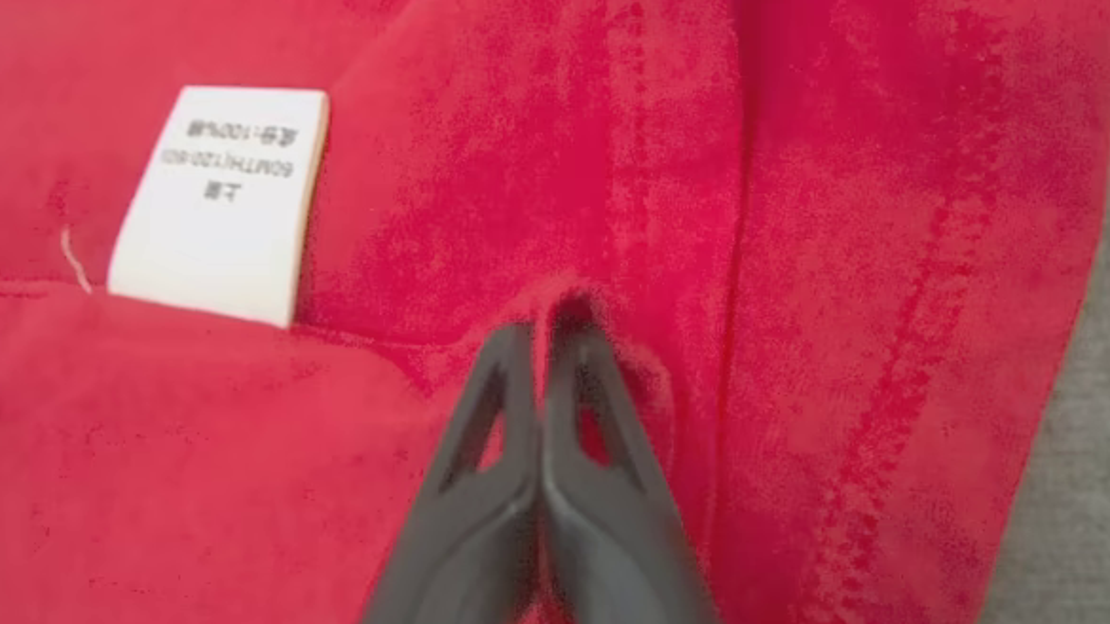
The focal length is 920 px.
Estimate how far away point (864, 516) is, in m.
0.102
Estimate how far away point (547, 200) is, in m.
0.118
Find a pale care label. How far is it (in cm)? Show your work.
Pixel: (207, 256)
Edges: (197, 310), (239, 89)
Span in pixels = √((239 − 197)² + (310 − 89)²) = 225 px
True span ≈ 3.4 cm
Depth = focal length × true span / span in pixels = 920 × 3.4 / 225 = 13.9 cm
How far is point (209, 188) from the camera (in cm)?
13.4
